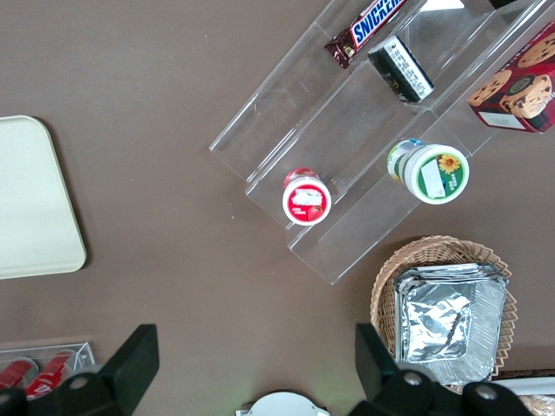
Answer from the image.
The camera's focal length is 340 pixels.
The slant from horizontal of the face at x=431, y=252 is 31°.
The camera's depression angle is 73°.
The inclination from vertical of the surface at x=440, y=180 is 89°.
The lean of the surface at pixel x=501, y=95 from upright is 1°.
